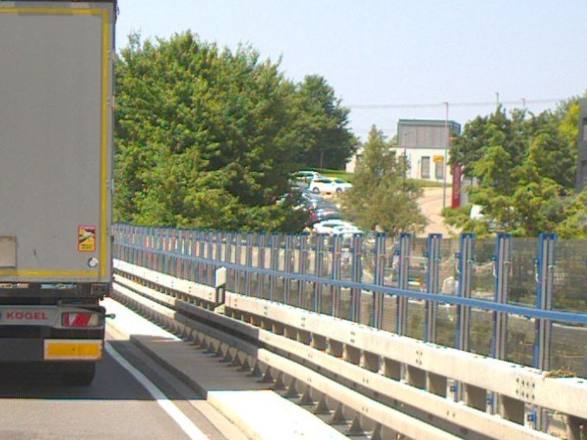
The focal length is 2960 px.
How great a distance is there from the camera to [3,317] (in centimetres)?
2824

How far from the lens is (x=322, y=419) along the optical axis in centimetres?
2501

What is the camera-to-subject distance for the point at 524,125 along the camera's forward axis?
55665mm

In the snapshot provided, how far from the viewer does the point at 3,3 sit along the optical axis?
28.2 metres

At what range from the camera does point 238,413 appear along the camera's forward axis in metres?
26.9

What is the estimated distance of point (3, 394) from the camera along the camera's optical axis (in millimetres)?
29226

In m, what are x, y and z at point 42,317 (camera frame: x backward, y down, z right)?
(-28.33, 0.93, -2.40)

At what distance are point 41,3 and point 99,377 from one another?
4.49 meters

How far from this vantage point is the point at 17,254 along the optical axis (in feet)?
92.1

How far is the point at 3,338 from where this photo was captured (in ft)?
98.9

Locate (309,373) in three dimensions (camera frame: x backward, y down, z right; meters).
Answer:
(-29.74, 1.53, 0.16)

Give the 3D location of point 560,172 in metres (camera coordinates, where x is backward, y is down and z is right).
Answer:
(-56.15, -0.88, 5.01)

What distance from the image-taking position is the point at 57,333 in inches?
1162
